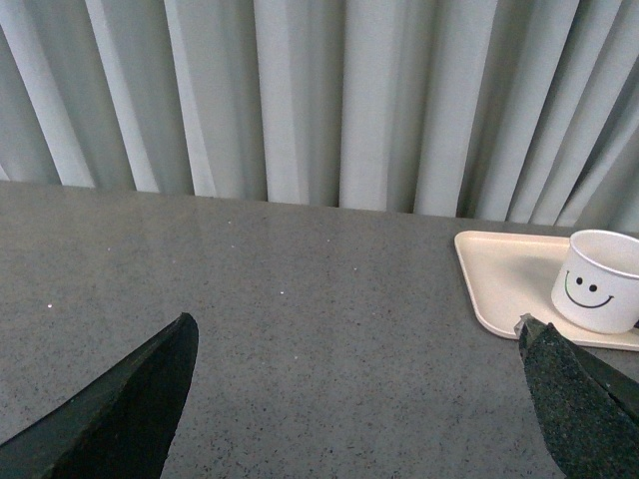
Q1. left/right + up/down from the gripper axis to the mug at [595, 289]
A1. You'd move 28.1 centimetres to the right and 17.7 centimetres down.

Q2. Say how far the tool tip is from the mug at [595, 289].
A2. 42.0 centimetres, roughly.

